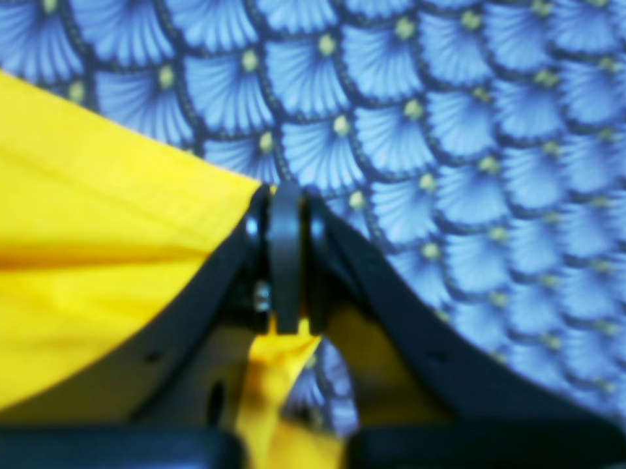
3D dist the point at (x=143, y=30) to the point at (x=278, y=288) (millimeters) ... 92
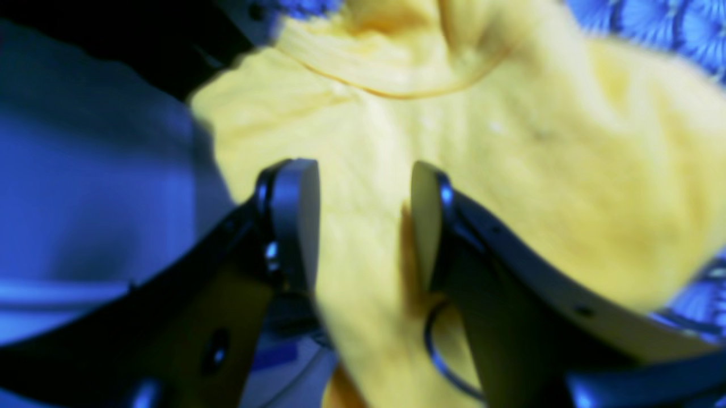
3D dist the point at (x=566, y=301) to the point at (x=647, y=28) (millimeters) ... 162
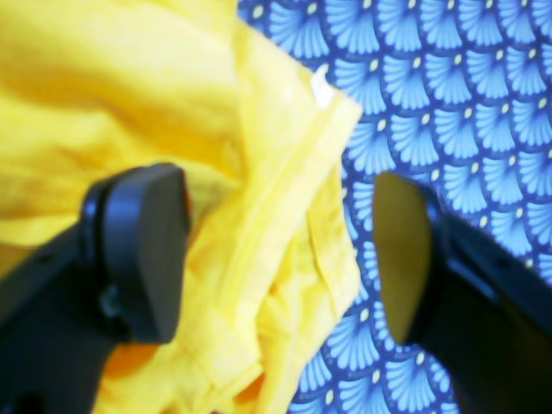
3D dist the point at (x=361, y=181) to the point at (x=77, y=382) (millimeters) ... 149
